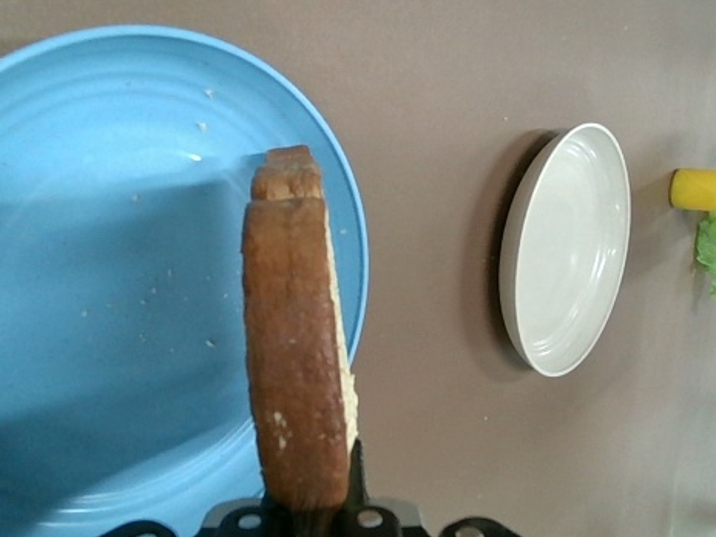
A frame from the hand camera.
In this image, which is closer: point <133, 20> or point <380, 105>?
point <133, 20>

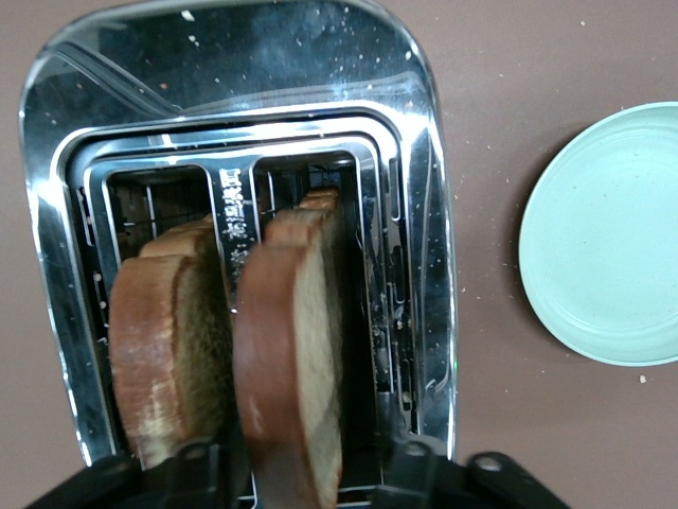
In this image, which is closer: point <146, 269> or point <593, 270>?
point <146, 269>

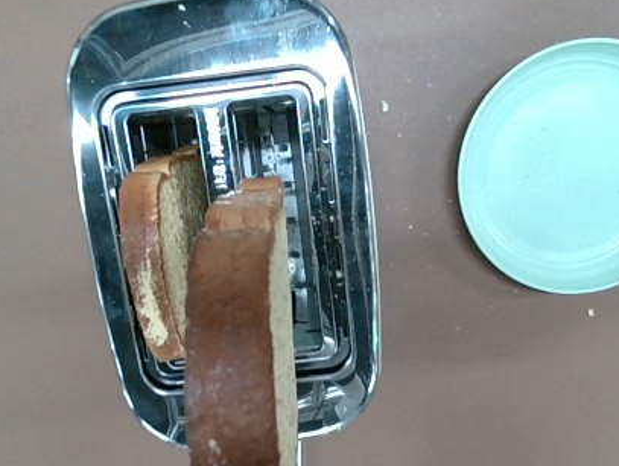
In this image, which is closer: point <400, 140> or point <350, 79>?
point <350, 79>

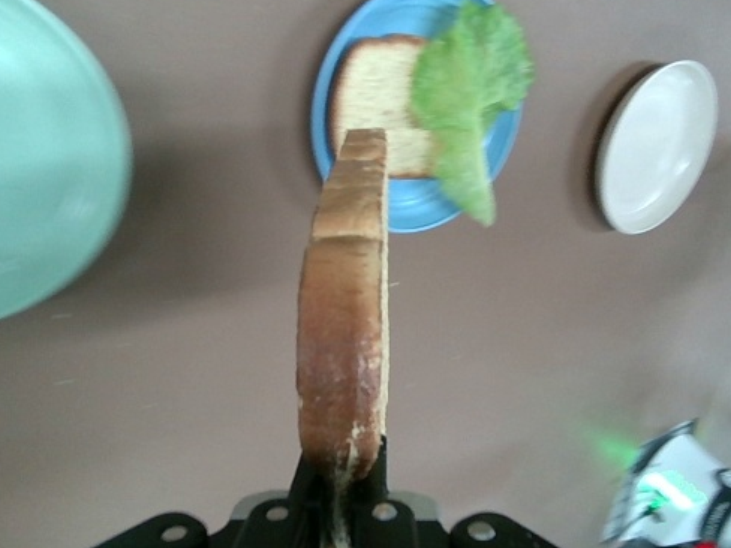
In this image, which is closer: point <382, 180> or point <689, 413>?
point <382, 180>

